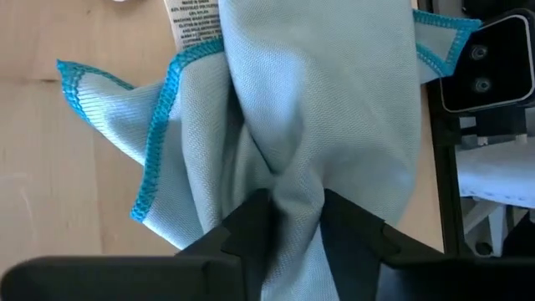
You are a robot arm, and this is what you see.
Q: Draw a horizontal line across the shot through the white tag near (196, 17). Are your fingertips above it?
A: No.
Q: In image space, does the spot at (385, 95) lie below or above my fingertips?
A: The spot at (385, 95) appears above the fingertips in the image.
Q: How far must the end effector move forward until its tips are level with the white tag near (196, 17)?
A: Approx. 2.2 centimeters.
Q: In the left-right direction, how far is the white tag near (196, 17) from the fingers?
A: Estimate: 3.9 centimeters to the left.
